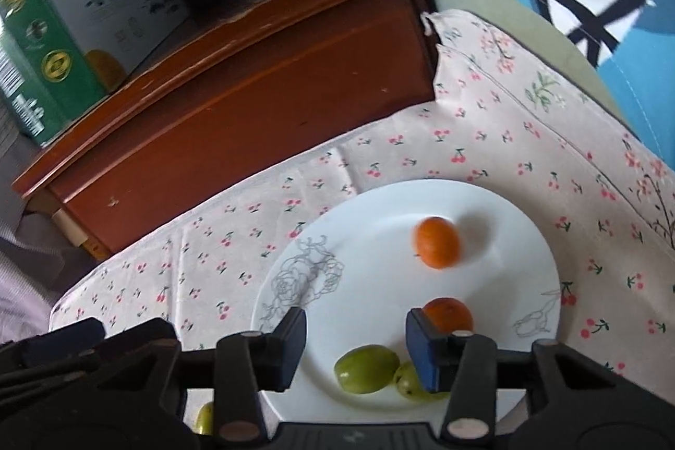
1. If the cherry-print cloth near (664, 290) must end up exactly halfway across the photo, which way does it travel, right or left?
left
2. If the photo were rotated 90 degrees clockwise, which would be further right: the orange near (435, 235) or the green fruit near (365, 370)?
the orange
